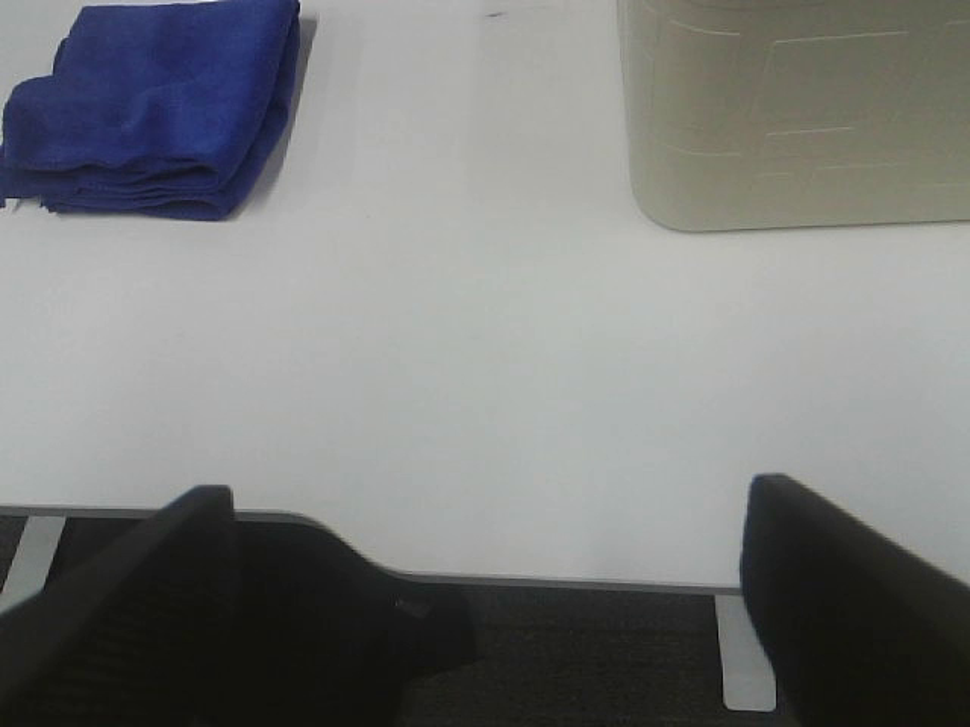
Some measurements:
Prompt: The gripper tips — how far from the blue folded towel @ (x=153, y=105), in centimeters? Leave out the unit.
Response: 39.1

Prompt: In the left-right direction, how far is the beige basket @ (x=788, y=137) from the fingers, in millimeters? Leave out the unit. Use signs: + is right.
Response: 127

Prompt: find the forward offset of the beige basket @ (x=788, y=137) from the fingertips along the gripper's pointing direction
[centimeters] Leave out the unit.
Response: 21.3

